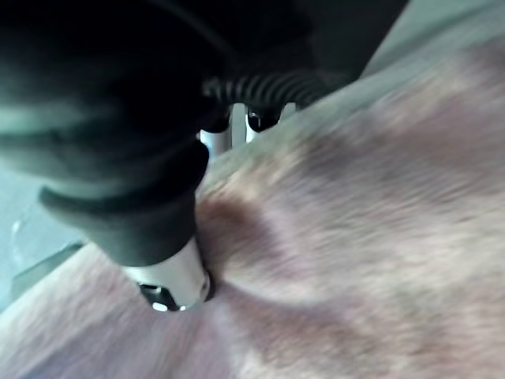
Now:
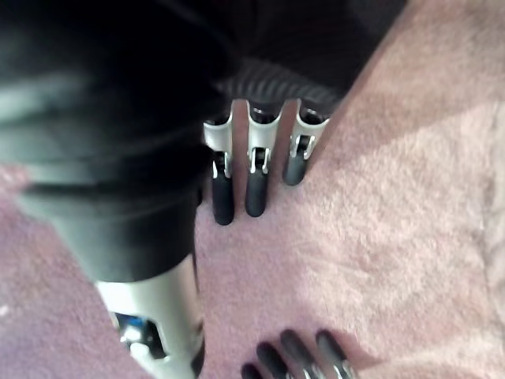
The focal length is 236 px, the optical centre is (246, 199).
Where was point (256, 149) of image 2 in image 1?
moved
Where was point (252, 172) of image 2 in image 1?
moved
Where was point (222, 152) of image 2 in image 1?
moved
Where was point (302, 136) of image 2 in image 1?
moved
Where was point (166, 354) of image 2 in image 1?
on the gripper
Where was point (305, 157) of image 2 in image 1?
moved
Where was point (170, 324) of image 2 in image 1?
on the gripper
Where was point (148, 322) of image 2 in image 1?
on the gripper
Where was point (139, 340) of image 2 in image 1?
on the gripper
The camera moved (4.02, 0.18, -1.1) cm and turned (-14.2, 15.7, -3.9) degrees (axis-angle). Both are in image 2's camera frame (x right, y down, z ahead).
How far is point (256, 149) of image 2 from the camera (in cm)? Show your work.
Match in image 1: it moved, so can't triangulate
Depth ~ 16.2 cm
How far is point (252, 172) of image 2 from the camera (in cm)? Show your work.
Match in image 1: it moved, so can't triangulate
Depth ~ 17.3 cm
